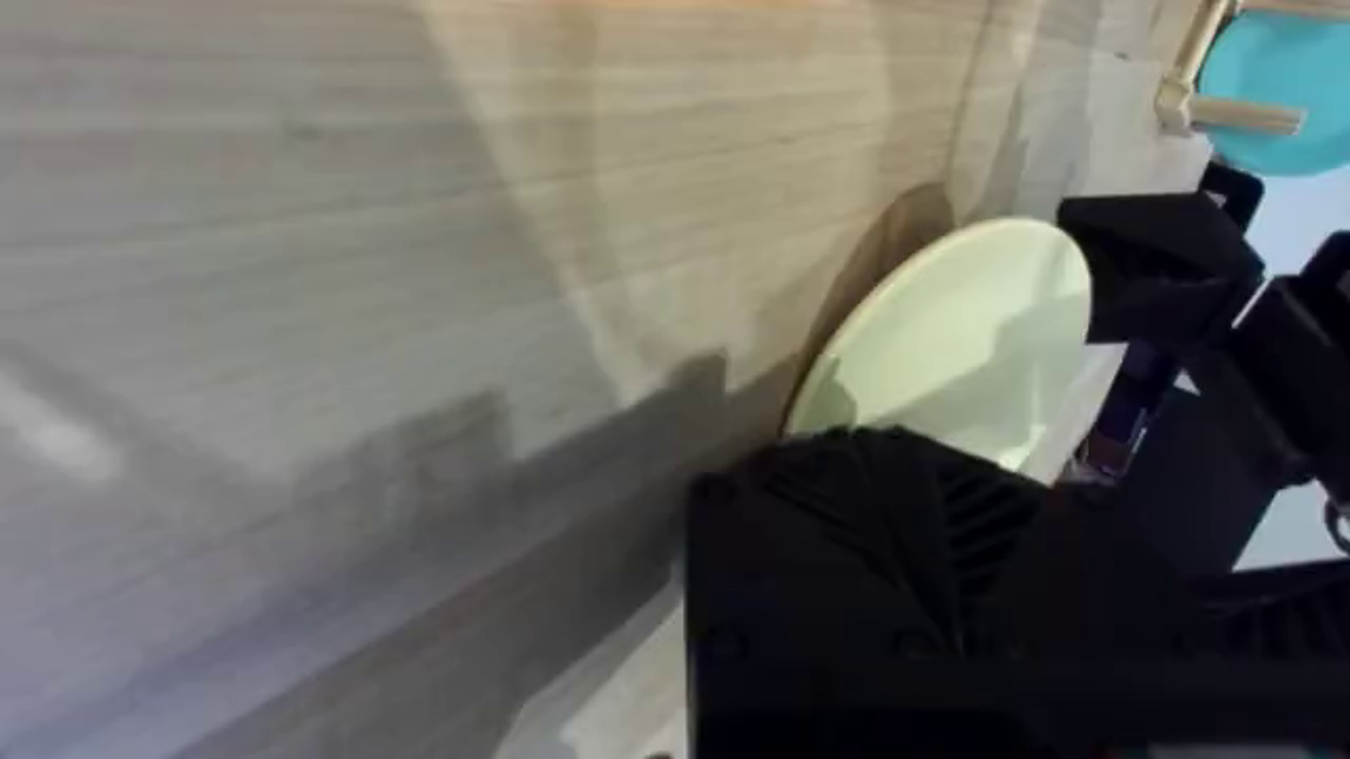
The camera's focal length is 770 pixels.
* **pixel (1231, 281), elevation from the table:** 0.07 meters
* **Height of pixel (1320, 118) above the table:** 0.08 meters
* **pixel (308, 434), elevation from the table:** 0.00 meters
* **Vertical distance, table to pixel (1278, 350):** 0.09 meters
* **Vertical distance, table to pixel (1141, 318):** 0.06 meters
